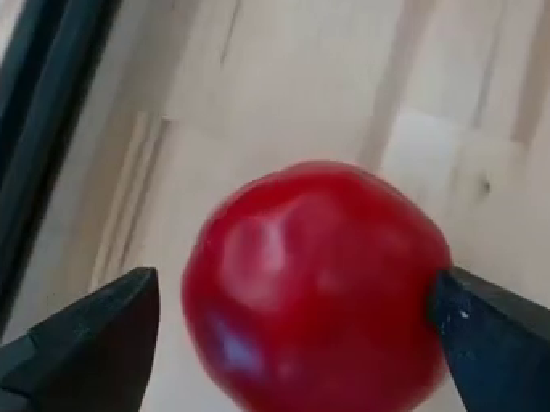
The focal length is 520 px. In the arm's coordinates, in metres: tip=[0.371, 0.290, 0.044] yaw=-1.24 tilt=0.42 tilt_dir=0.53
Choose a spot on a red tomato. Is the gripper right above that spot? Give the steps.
Red tomato: pixel (312, 296)
Going straight down, the gripper lands at: (303, 294)
Error right in the image ≈ 0.002 m
Error up in the image ≈ 0.000 m
Image right, in the arm's axes = (cos(yaw), sin(yaw)) = (cos(-1.24), sin(-1.24)) = (0.325, -0.946)
Image up, in the arm's axes = (-sin(yaw), cos(yaw)) = (0.946, 0.325)
Move = error right × image right + error up × image up = 0.002 × (0.325, -0.946) + 0.000 × (0.946, 0.325) = (0.001, -0.002) m
Goal = tip + move = (0.371, 0.290) + (0.001, -0.002) = (0.372, 0.288) m
Distance to move = √(0.001² + (-0.002)²) = 0.002 m
Lined up (within 0.02 m)? 0.002 < 0.02, so yes
